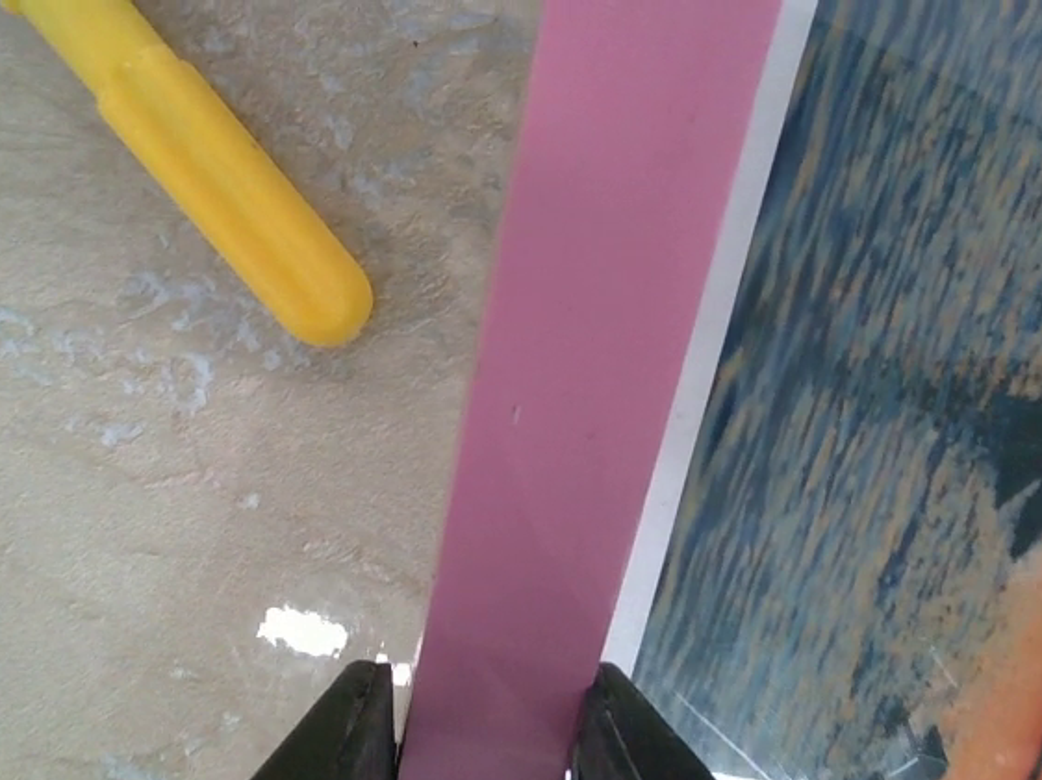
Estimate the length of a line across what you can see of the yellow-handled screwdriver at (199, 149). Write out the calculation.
Physical size ≈ 1.7 cm
Endpoints: (161, 183), (235, 119)
Size in pixels = √((235 - 161)² + (183 - 119)²) = 98 px
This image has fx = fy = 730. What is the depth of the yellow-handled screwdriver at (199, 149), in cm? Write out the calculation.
Distance from the camera = focal length × physical size / size in pixels = 730 × 1.7 / 98 = 12.7 cm
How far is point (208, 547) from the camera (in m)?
0.151
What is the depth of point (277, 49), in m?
0.131
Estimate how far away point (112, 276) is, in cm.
14.1
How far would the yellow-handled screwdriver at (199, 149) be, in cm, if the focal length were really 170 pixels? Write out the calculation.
Distance from the camera = focal length × physical size / size in pixels = 170 × 1.7 / 98 = 2.9 cm
